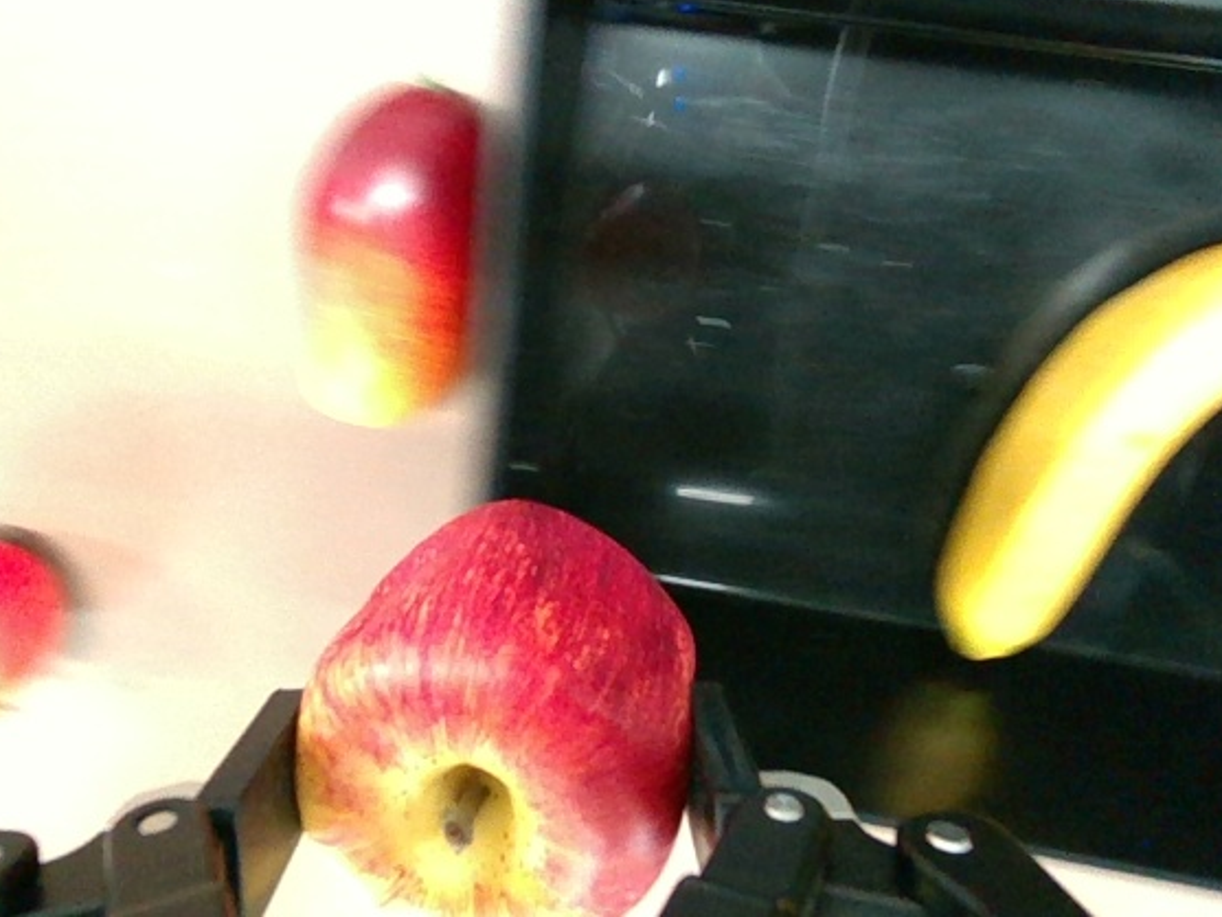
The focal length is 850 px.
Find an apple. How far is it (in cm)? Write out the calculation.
Location: (494, 720)
Endpoints: (303, 698), (689, 717)
Apparent size = √((689 − 303)² + (717 − 698)²) = 386 px
Real size ≈ 6.4 cm
Depth = focal length × real size / apparent size = 850 × 6.4 / 386 = 14.1 cm
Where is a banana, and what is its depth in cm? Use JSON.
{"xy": [1152, 363], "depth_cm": 25.7}
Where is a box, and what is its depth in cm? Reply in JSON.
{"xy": [832, 183], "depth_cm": 28.7}
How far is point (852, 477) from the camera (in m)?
0.33
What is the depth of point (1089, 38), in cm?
24.0
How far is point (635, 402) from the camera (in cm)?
32.7
